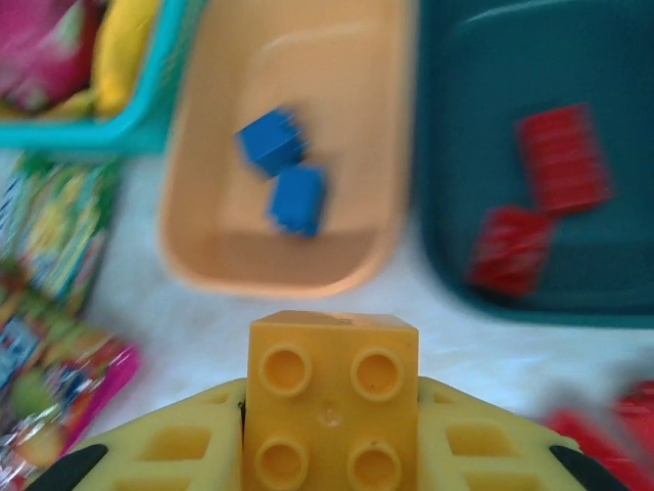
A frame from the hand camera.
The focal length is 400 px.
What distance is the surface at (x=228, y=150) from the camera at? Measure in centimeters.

33.4 centimeters

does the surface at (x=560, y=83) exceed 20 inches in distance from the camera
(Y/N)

N

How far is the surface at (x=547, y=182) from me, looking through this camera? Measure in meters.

0.243 meters

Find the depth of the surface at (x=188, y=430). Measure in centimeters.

6.8 centimeters

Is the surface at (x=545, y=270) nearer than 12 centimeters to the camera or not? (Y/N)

N

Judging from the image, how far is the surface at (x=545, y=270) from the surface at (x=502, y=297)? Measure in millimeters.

34 millimeters

